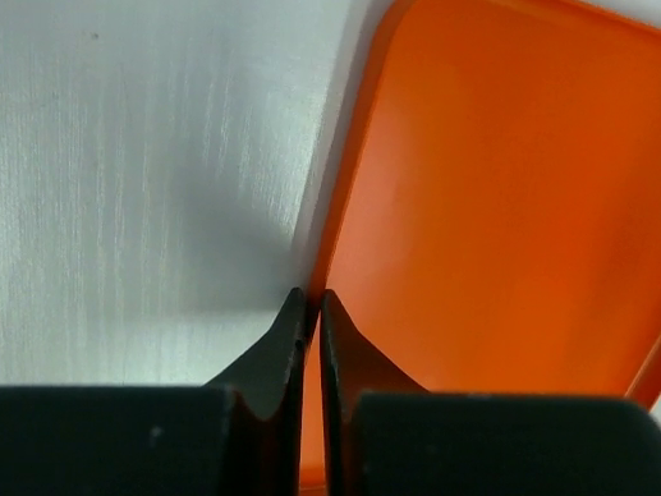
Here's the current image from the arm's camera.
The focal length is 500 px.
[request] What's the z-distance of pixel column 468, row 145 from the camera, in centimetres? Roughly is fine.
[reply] 15
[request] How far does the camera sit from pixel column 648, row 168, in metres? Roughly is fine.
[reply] 0.18
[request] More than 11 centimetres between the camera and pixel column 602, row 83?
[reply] Yes.
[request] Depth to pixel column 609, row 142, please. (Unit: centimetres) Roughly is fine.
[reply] 17
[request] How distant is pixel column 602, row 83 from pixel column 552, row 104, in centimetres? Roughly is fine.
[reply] 2
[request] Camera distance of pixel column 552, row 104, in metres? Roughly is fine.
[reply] 0.15
